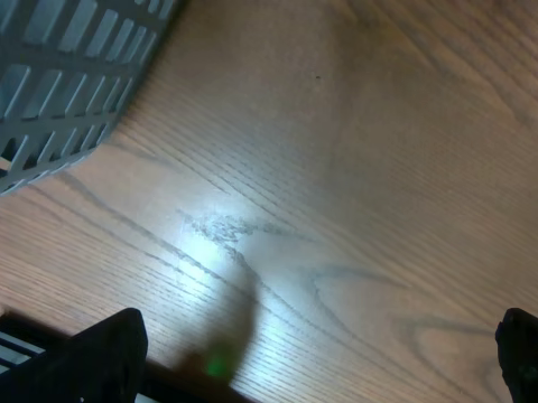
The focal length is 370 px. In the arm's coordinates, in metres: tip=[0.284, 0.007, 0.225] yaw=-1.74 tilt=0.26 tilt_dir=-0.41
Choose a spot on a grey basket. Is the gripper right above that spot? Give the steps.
Grey basket: at (53, 54)
Where the gripper would land: (301, 185)
Error right in the picture ≈ -0.111 m
Error up in the picture ≈ 0.084 m
Picture right, in the arm's axes = (cos(yaw), sin(yaw)) = (cos(-1.74), sin(-1.74)) = (-0.168, -0.986)
Picture up, in the arm's axes = (-sin(yaw), cos(yaw)) = (0.986, -0.168)
Move = error right × picture right + error up × picture up = -0.111 × (-0.168, -0.986) + 0.084 × (0.986, -0.168) = (0.101, 0.095) m
Target = tip + move = (0.284, 0.007) + (0.101, 0.095) = (0.385, 0.102) m
Distance to move = √(0.101² + 0.095²) = 0.139 m
Lined up (within 0.02 m)? 0.139 ≥ 0.02, so no
